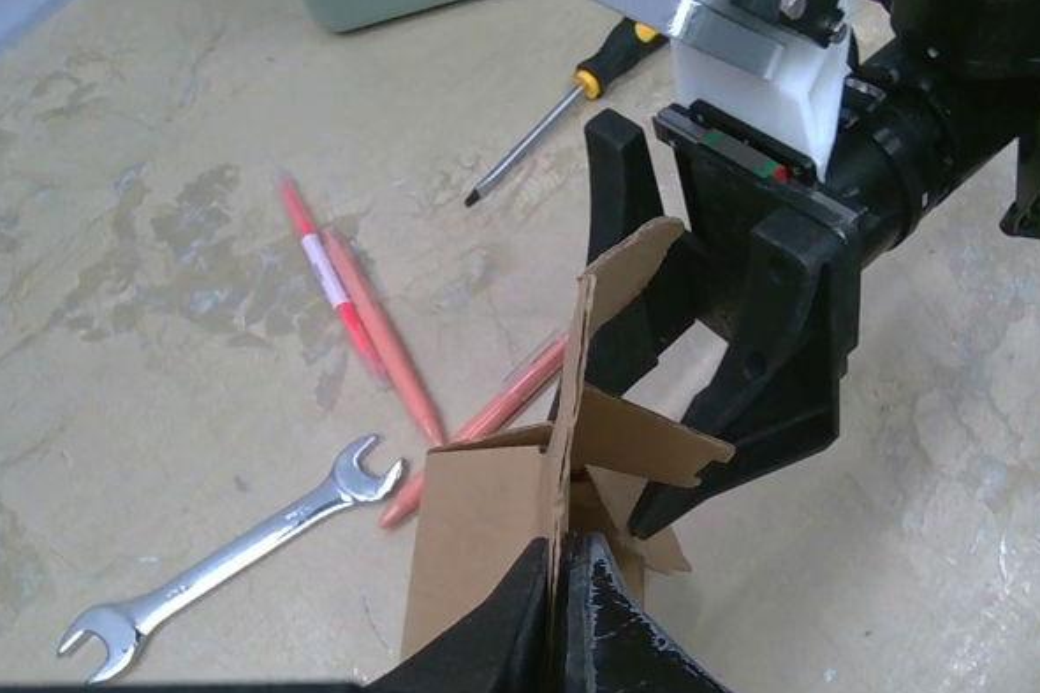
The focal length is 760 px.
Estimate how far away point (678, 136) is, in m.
0.23
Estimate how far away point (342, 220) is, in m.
0.42
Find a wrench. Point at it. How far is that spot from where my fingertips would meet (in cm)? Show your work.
Where the fingertips would meet: pixel (569, 546), depth ≈ 14.8 cm
Wrench: pixel (124, 621), depth ≈ 34.2 cm
Forward = object depth − fingertip depth = 34.2 − 14.8 = 19.4 cm
Right of the fingertips ≈ -21.4 cm
Down from the fingertips ≈ 6.7 cm
Total distance = √(forward² + right² + down²) = √(19.4² + (-21.4)² + 6.7²) = 29.7 cm
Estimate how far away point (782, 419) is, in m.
0.26
